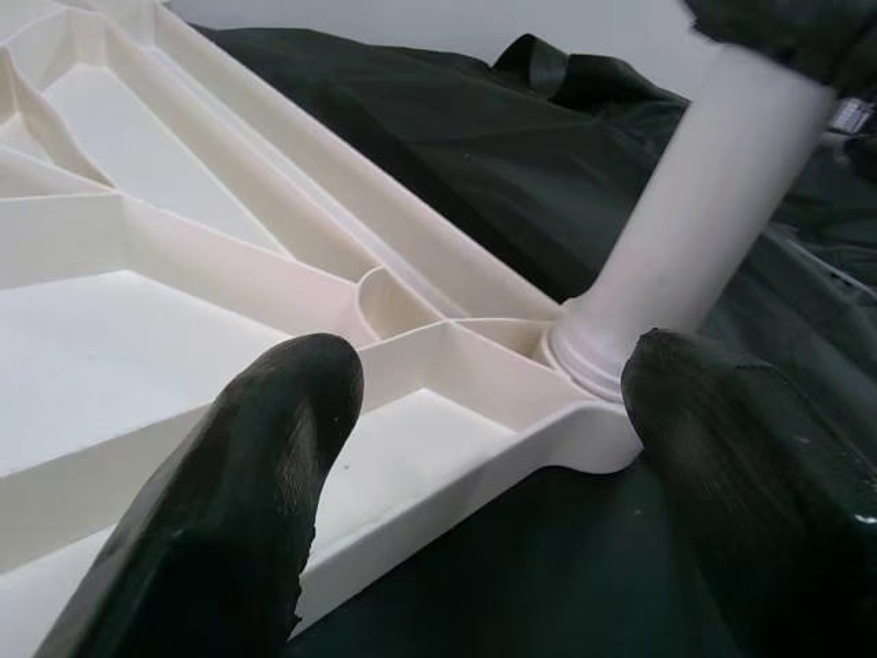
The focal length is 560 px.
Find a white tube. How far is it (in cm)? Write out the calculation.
Position in the image: (744, 140)
Edges: (589, 390), (786, 69)
Span in the image = sqrt((786 - 589)^2 + (390 - 69)^2) = 377 px
Actual span ≈ 10.9 cm
Distance = focal length * actual span / span in the image = 560 * 10.9 / 377 = 16.2 cm
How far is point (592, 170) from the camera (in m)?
0.41
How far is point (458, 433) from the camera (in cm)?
18.8
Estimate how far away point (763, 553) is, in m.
0.07
